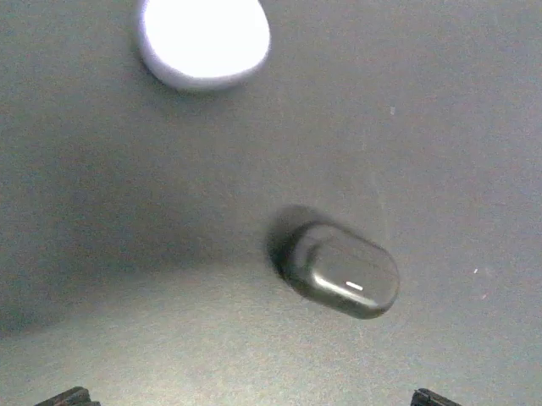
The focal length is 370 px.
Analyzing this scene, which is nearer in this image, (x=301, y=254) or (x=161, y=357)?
(x=161, y=357)

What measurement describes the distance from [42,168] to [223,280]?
3.62 inches

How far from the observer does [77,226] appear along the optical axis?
0.487ft

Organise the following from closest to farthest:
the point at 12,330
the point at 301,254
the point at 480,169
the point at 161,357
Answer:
the point at 12,330
the point at 161,357
the point at 301,254
the point at 480,169

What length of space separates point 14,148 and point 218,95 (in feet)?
0.31

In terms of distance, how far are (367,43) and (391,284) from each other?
6.01 inches

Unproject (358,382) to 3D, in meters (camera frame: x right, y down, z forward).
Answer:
(0.047, 0.096, 0.198)

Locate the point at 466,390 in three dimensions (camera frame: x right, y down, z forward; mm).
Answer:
(121, 117, 233)

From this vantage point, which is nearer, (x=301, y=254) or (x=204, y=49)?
(x=204, y=49)

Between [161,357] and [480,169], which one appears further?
[480,169]

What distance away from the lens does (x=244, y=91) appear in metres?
0.20

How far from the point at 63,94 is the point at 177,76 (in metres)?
0.05

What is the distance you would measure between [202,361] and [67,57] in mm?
148

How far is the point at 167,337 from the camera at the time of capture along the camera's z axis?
0.16 meters

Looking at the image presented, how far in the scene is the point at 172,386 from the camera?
15.5cm

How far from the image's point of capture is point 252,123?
194 millimetres

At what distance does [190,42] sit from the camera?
0.517 feet

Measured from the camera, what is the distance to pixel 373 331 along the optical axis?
208mm

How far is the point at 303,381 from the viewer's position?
0.604ft

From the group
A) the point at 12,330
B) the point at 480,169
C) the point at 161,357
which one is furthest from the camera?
the point at 480,169

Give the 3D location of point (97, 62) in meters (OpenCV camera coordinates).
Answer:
(-0.079, -0.064, 0.162)

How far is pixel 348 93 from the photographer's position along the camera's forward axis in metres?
0.23
